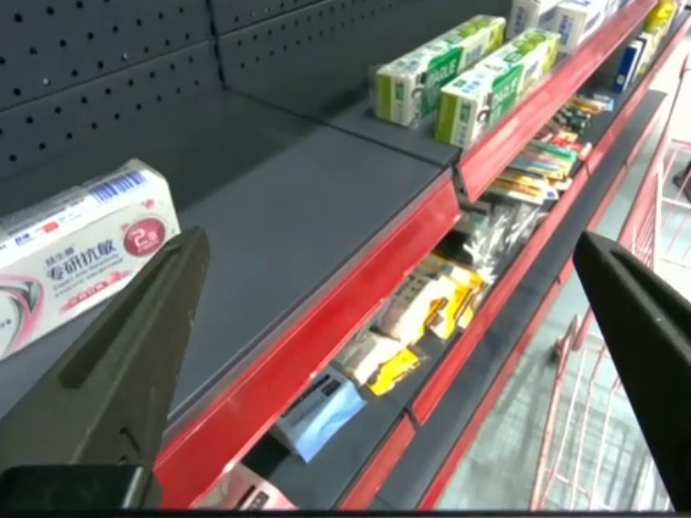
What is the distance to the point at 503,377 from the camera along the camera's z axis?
3.875 feet

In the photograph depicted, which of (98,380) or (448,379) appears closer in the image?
(98,380)

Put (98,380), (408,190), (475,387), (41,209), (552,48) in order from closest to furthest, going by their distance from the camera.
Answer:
(98,380) → (41,209) → (408,190) → (552,48) → (475,387)

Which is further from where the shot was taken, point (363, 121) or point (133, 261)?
point (363, 121)

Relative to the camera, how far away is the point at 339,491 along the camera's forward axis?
621 mm

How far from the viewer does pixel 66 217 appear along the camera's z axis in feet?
0.899

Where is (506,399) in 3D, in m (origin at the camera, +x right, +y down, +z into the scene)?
(0.431, 0.376, 1.247)

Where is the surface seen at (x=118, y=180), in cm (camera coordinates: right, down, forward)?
(-13.9, -4.8, 29.7)

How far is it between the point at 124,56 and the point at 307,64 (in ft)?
0.758

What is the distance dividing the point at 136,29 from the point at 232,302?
0.339 m

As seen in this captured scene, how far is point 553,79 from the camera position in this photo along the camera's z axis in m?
0.559

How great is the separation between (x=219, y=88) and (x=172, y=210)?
316 millimetres

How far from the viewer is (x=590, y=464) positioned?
112.0 centimetres

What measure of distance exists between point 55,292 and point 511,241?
0.829 meters

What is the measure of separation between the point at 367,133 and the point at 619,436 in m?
1.123

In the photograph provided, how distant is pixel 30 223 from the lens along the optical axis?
268 mm

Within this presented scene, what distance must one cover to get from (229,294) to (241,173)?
15.1 cm

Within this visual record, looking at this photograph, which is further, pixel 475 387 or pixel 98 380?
pixel 475 387

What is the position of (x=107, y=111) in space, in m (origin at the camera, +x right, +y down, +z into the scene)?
(-0.237, -0.147, 0.481)

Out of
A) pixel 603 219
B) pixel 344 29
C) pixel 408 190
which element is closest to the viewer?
pixel 408 190

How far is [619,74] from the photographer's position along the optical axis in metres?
1.368

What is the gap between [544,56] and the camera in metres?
0.514

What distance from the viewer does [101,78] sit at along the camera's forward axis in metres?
0.468
